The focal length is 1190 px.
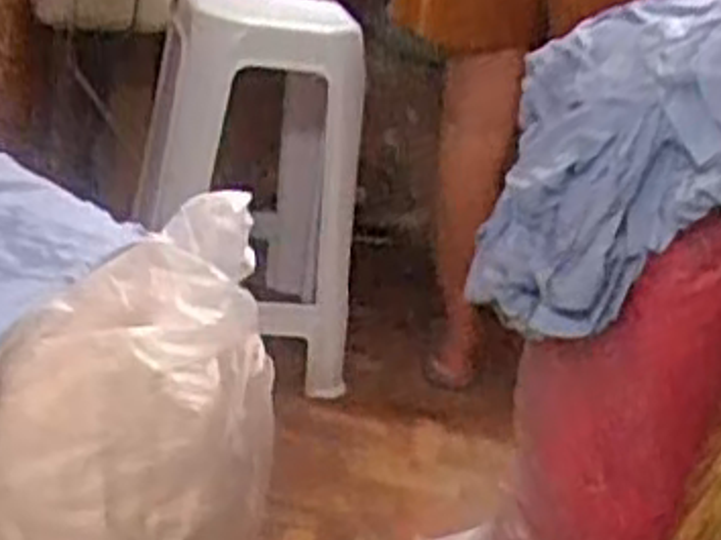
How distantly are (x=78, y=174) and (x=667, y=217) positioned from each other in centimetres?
150.7

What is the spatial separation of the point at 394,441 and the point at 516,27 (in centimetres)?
69.2

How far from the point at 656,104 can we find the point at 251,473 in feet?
1.625

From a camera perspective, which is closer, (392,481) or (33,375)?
(33,375)

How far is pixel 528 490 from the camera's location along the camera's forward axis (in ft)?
4.879

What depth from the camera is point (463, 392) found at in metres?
2.121

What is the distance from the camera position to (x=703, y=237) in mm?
1108

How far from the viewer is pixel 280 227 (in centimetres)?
233.9

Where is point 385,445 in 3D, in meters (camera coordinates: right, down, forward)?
(0.040, 0.276, 1.870)

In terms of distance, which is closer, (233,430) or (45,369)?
(45,369)

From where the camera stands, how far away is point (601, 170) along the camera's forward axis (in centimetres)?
115.5

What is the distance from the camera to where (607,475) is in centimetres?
133.8

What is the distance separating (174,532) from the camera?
0.989 meters

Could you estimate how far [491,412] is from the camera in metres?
2.015

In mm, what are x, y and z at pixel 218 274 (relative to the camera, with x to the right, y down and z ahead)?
(-133, 4, 1114)

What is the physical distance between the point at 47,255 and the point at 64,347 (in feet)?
0.478

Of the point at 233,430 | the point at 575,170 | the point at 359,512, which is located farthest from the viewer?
the point at 359,512

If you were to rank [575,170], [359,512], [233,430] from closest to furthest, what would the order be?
1. [233,430]
2. [575,170]
3. [359,512]

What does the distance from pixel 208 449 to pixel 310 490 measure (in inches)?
27.28

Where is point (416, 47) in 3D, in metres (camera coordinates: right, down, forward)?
(0.099, -0.402, 2.223)

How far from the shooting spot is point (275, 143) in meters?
2.032

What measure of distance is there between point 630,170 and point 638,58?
123 millimetres

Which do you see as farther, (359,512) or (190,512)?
(359,512)
